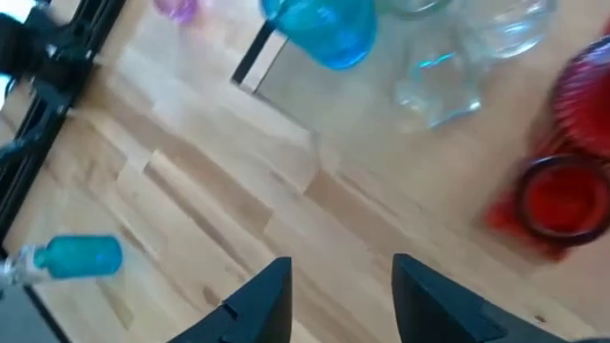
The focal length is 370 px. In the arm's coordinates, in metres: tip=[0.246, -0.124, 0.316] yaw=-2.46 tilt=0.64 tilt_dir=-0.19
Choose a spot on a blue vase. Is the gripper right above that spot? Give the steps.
Blue vase: at (329, 27)
Spot straight below the gripper: (447, 255)
Error right in the image ≈ -0.048 m
Error up in the image ≈ 0.149 m
Image right, in the arm's axes = (cos(yaw), sin(yaw)) = (cos(-2.46), sin(-2.46)) = (-0.777, -0.630)
Image up, in the arm's axes = (-sin(yaw), cos(yaw)) = (0.630, -0.777)
Move = error right × image right + error up × image up = -0.048 × (-0.777, -0.630) + 0.149 × (0.630, -0.777) = (0.131, -0.086) m
Goal = tip + move = (0.246, -0.124) + (0.131, -0.086) = (0.377, -0.210) m
Length of the move = √(0.131² + (-0.086)²) = 0.157 m
Lined up (within 0.02 m)? 0.157 ≥ 0.02, so no
